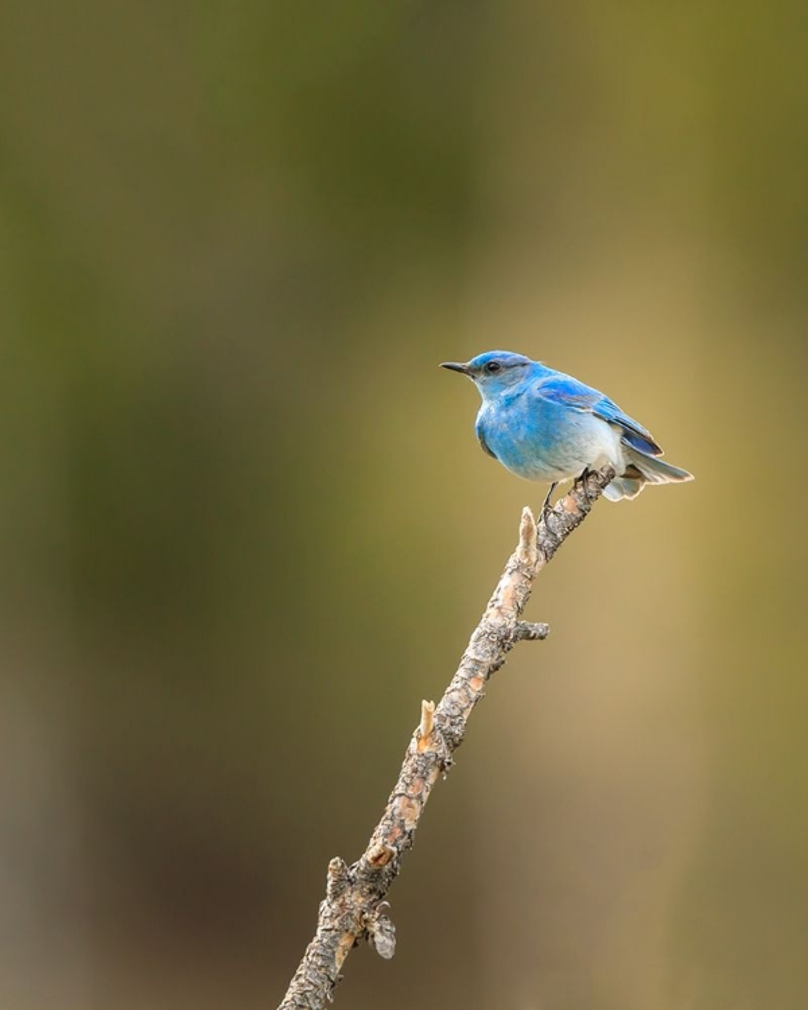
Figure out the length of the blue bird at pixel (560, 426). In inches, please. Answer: It's 6.5 in long.
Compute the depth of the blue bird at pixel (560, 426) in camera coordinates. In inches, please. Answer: 38.6 in or so.
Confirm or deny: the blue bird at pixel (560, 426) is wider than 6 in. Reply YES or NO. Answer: NO
